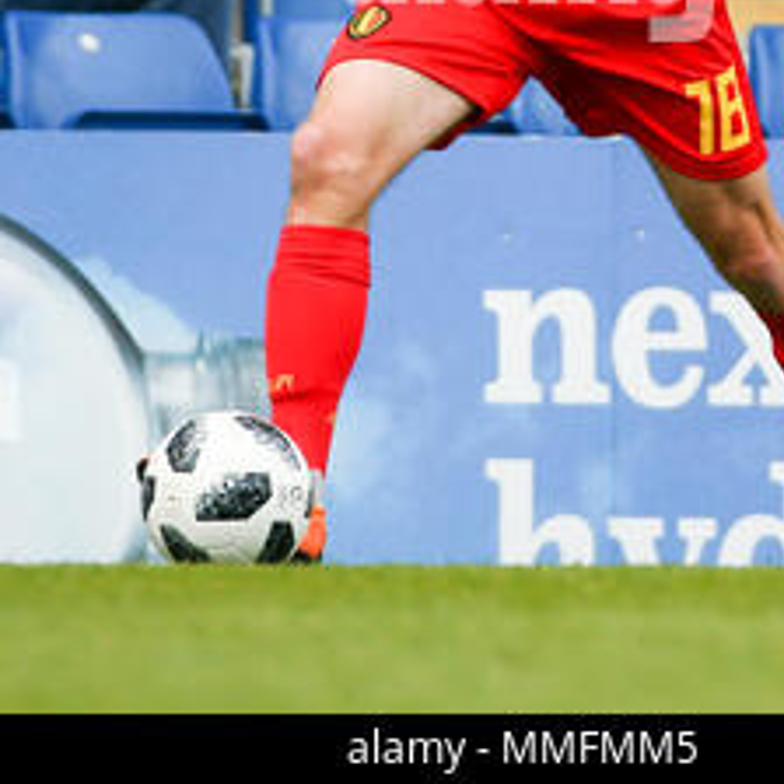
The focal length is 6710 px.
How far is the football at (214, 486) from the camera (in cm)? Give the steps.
Edge pixels: (138, 486), (313, 486)
True size ≈ 25.3 cm
Size in pixels = 313 − 138 = 175 px
Distance = focal length × true size ÷ size in pixels = 6710 × 25.3 ÷ 175 = 970.1 cm
